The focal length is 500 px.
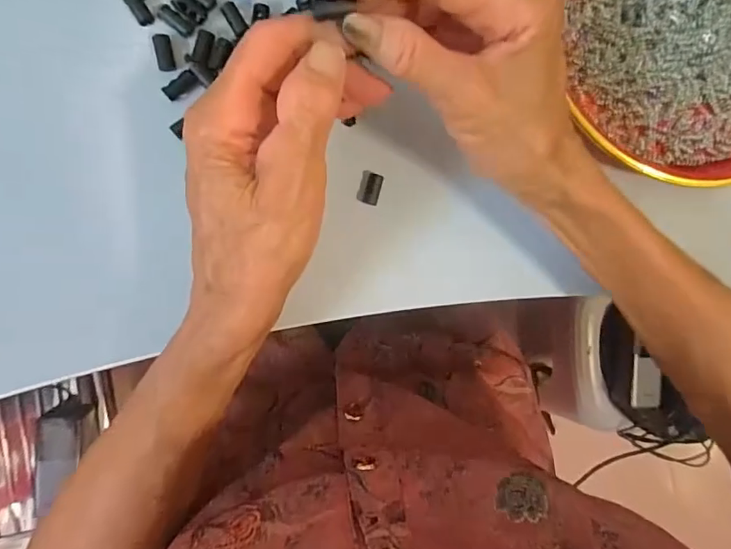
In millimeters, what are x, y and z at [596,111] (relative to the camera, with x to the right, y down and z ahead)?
(148, -104, 298)

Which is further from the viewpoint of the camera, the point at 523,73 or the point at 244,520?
the point at 244,520

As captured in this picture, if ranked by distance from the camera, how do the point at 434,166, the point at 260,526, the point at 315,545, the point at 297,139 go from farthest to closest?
the point at 434,166 → the point at 260,526 → the point at 315,545 → the point at 297,139

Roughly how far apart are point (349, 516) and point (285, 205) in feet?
0.493

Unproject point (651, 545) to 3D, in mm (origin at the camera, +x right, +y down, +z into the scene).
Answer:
(119, 111, 209)

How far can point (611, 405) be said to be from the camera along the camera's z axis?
75.8 cm

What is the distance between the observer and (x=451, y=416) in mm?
355

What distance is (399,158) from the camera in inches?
11.62

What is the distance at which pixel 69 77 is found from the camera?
41.3cm

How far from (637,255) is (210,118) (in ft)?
0.669

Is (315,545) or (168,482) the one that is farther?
(168,482)

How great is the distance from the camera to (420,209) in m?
0.307

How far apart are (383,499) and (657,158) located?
0.260 metres

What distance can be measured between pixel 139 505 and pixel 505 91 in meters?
0.252

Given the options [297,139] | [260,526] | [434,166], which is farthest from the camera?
[434,166]

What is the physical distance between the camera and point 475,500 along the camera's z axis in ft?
0.870

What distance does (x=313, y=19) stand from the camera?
7.62 inches

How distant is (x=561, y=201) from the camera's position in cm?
22.2

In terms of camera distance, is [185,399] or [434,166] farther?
[434,166]

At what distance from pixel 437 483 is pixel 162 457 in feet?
0.449

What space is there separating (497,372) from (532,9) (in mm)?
354

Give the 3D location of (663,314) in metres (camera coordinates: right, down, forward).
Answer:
(0.157, 0.021, 0.253)

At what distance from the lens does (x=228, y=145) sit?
0.189m
